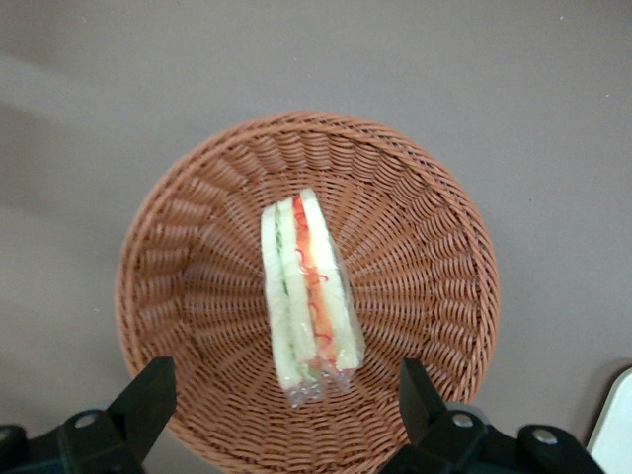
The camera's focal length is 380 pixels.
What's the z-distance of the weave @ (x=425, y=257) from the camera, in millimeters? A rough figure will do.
332 mm.
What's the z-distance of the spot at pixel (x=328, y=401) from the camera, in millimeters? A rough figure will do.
339 mm.
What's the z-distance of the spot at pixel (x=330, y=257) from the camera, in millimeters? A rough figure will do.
259 mm.
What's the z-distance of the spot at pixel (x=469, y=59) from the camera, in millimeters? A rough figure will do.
332 mm.
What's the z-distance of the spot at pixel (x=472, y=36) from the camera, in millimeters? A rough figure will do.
331 mm.
